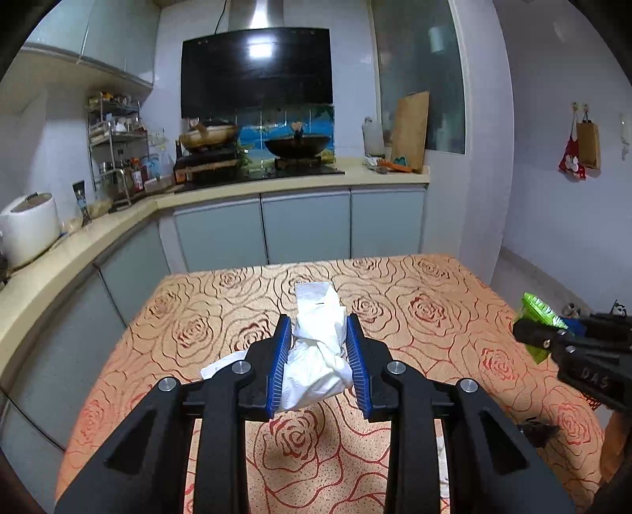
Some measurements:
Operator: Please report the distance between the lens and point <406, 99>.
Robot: 964 mm
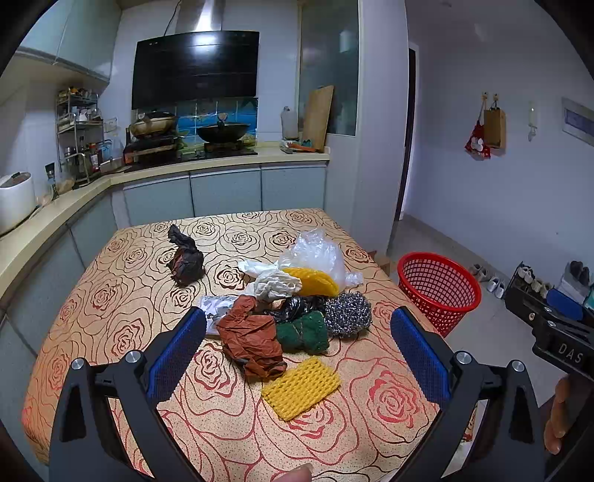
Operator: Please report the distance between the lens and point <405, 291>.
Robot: 393 mm
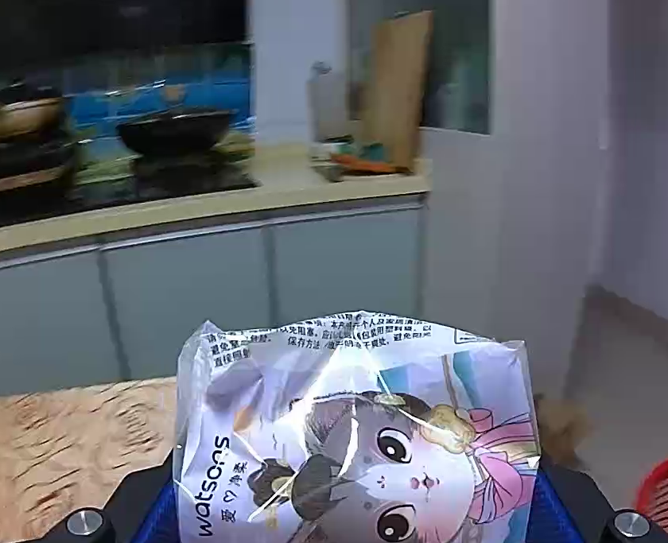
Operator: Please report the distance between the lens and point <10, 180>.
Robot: 892 mm
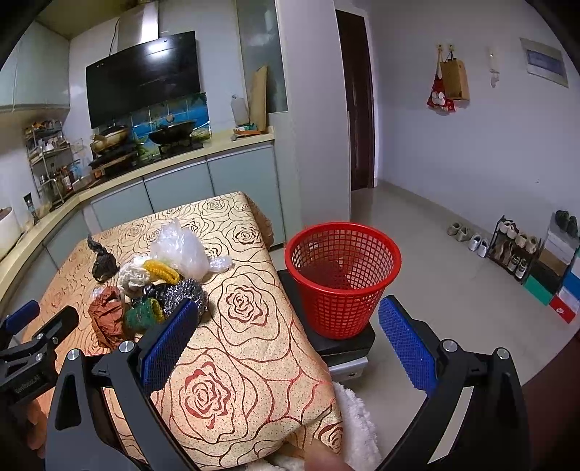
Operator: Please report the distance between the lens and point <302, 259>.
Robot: 449 mm
